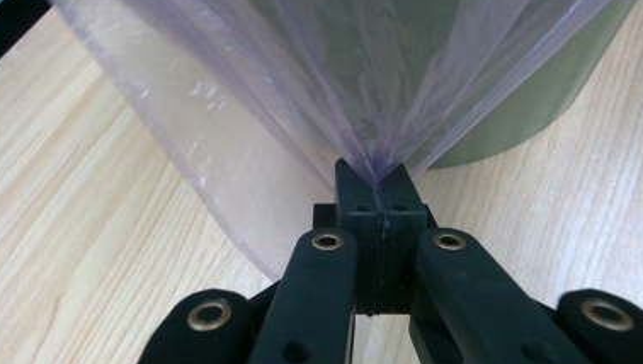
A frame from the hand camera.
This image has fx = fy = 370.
1. Taking depth into account, what's the distance between the spot at 114,335 and the spot at 26,262? Use mm.
They're about 83 millimeters apart.
2. Taking depth into account, what's the distance between the spot at 296,273 and the spot at 147,283? Use mm.
They're about 141 millimeters apart.
3. Taking depth into account, what's the distance between the spot at 82,215 and the spot at 497,170? Use mm.
They're about 221 millimeters apart.
4. Distance of the spot at 114,335 from camera < 100 millimeters? (Y/N)
N
5. Would you say the spot at 147,283 lies more than 82 millimeters from where the camera is? (Y/N)
Y
